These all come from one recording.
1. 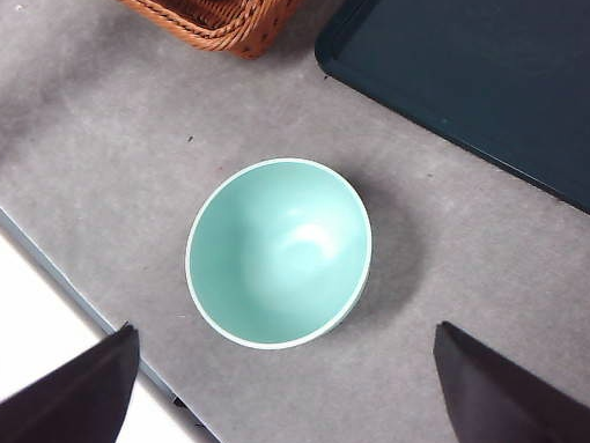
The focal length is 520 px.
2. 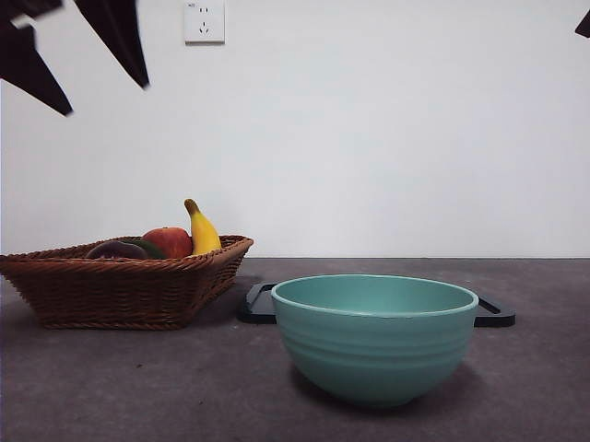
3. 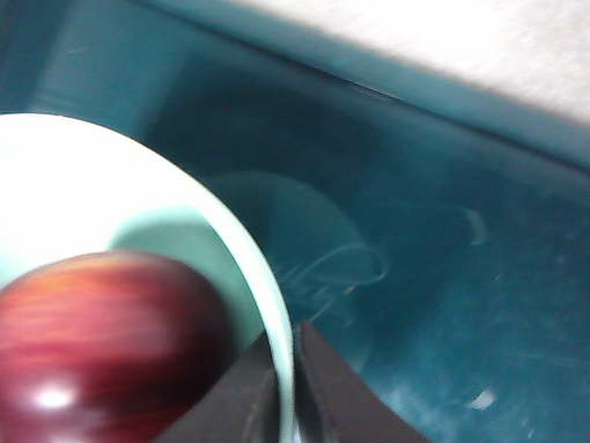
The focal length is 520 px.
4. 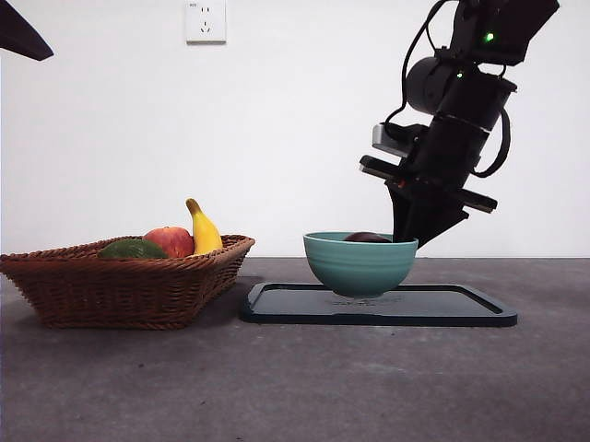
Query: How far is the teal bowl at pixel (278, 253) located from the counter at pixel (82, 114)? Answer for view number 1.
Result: 0.247 m
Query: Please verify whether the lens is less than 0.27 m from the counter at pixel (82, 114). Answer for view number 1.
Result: nope
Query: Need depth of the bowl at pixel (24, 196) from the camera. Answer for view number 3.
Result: 0.139 m
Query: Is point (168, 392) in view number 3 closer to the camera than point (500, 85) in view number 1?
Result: yep
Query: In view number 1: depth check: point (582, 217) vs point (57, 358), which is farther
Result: point (57, 358)
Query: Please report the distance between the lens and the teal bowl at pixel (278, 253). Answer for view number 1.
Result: 0.369 m
